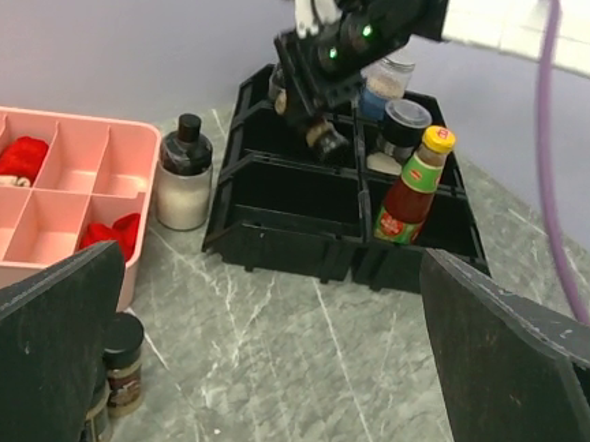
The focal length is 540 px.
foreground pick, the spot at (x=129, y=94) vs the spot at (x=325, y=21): the spot at (x=325, y=21)
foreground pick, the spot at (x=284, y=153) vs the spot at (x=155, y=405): the spot at (x=155, y=405)
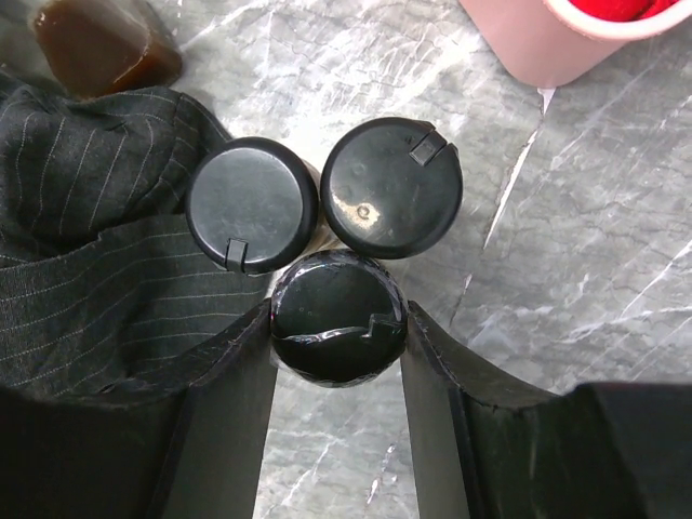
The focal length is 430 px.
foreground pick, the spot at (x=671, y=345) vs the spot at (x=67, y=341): the spot at (x=67, y=341)
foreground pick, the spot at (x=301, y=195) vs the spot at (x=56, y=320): the spot at (x=301, y=195)
